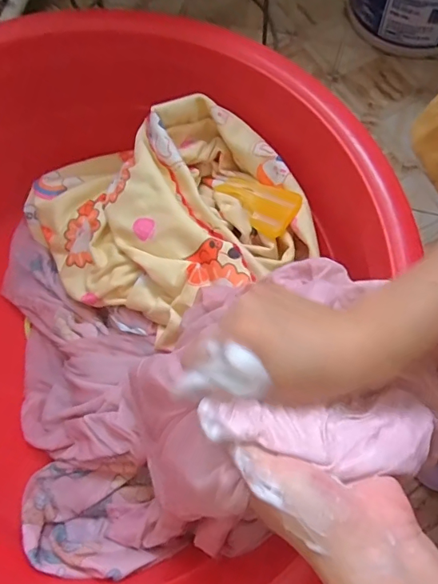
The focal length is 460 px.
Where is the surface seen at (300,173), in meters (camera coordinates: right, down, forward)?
(0.094, -0.138, 0.537)

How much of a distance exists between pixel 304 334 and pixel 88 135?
1.669 feet

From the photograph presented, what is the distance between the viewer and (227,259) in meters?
0.493

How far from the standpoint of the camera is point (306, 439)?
0.256m

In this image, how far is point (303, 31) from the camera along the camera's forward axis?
0.813m

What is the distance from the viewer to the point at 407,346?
0.866 ft

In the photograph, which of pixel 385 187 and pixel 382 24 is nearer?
pixel 385 187

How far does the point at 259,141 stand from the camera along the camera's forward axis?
552 millimetres

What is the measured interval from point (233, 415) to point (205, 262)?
0.256 metres

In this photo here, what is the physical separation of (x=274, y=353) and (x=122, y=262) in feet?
1.042

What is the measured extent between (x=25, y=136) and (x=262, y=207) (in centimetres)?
34.6

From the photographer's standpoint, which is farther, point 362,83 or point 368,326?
point 362,83

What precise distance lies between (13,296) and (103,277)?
0.172m

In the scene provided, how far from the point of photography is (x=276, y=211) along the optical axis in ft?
1.728

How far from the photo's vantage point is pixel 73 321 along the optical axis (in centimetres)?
57.9

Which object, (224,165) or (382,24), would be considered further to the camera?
(382,24)

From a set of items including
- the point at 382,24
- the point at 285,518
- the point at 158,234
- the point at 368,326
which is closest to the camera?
the point at 285,518

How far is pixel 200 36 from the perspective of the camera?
1.714 feet

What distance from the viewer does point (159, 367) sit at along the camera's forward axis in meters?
0.385

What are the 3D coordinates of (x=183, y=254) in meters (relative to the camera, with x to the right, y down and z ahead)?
(-0.039, -0.041, 0.505)

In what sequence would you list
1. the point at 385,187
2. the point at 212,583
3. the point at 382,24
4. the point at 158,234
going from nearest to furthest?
the point at 212,583 < the point at 385,187 < the point at 158,234 < the point at 382,24

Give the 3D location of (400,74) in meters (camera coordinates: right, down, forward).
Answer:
(0.301, -0.360, 0.767)

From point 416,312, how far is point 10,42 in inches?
21.46
